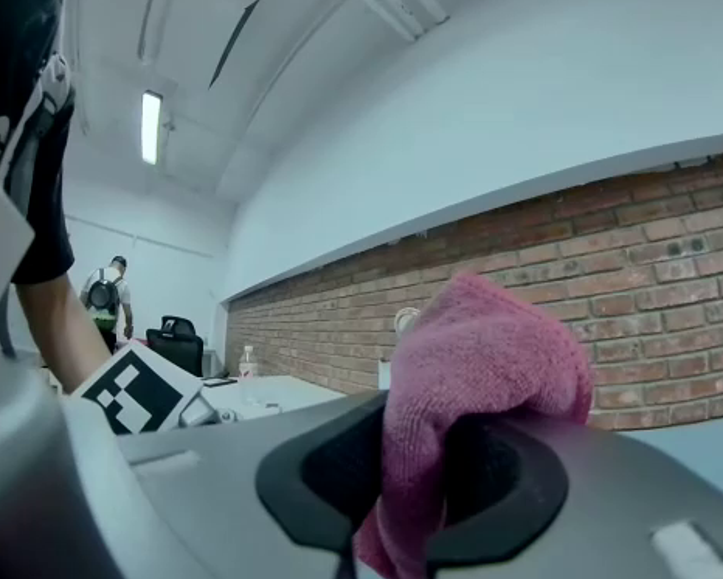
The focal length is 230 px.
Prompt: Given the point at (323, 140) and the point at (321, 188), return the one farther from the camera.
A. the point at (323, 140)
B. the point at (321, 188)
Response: A

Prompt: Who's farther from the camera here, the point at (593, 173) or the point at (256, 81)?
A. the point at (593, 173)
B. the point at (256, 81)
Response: B

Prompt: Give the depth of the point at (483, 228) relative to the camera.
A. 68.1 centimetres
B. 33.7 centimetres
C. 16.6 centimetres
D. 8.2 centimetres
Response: A

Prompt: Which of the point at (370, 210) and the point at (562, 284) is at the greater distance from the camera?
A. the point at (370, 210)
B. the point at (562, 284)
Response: A

